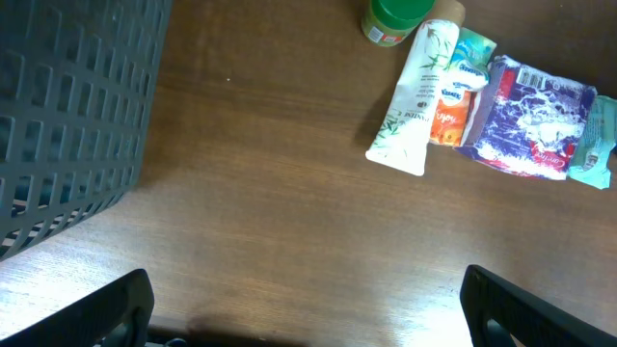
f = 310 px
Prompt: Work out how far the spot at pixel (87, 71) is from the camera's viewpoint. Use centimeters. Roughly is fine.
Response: 24 centimeters

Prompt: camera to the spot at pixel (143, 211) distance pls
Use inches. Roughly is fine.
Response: 16 inches

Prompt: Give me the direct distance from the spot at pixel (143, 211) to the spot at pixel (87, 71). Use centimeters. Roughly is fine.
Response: 22 centimeters

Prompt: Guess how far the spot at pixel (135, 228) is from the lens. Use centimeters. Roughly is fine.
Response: 42 centimeters

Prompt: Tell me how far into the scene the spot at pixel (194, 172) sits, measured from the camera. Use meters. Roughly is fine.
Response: 0.42 meters

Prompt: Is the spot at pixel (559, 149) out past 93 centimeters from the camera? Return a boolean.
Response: false

